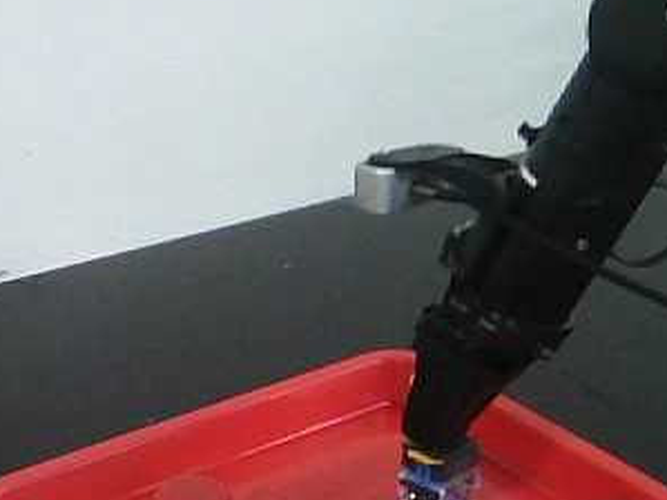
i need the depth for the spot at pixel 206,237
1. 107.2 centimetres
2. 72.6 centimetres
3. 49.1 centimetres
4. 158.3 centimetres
1
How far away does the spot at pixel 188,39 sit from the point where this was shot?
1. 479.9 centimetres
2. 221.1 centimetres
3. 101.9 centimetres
3
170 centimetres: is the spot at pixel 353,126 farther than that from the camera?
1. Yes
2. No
2
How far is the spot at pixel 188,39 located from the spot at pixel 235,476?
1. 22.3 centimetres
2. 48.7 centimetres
2
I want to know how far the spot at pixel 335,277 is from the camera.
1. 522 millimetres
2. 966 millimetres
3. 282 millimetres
2
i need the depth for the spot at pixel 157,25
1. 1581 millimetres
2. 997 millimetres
2
